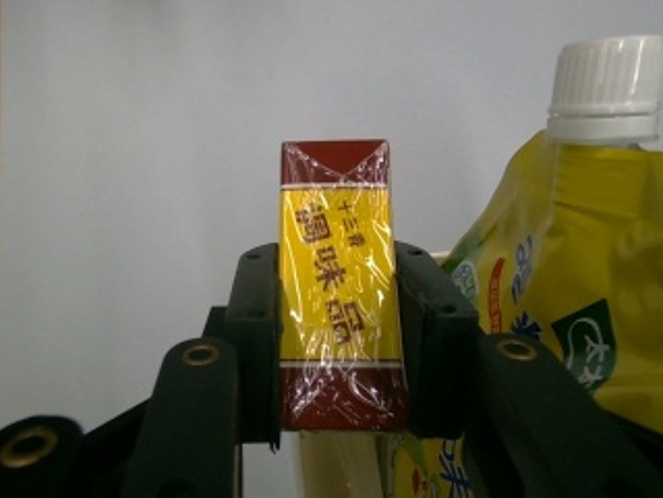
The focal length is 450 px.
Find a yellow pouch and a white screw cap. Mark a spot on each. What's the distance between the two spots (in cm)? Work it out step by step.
Yellow pouch: pixel (589, 264), depth ≈ 10.0 cm
White screw cap: pixel (610, 67), depth ≈ 9.1 cm
Offset in the image plane ≈ 4.1 cm
Depth offset = 10.0 - 9.1 = 0.9 cm
Straight-line distance = √(offset in the image plane² + depth offset²) = √(4.1² + 0.9²) = 4.2 cm
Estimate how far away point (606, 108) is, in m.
0.093
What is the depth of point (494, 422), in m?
0.064
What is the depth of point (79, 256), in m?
0.266
